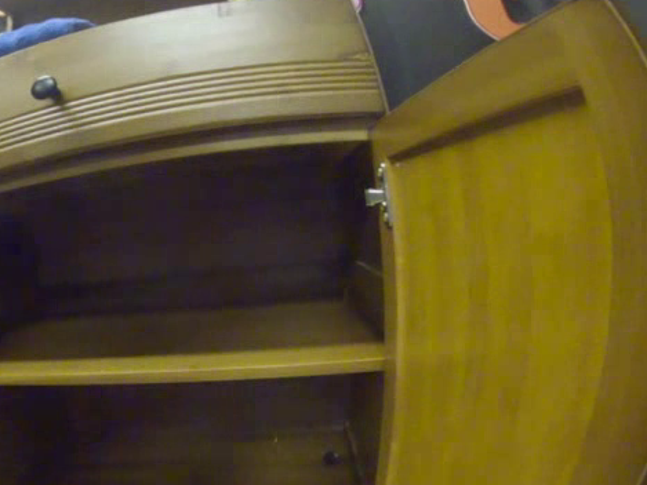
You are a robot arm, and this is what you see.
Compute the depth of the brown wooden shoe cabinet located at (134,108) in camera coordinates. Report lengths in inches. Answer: ~13 inches
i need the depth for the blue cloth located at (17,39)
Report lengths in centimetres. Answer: ~34 centimetres
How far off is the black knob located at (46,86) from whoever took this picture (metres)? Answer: ~0.31 metres
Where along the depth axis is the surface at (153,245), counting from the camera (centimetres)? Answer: ~64 centimetres
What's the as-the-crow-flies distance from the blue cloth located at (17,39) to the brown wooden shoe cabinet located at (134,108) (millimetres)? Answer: ~202 millimetres
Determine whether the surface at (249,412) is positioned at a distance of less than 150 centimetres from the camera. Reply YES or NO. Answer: YES
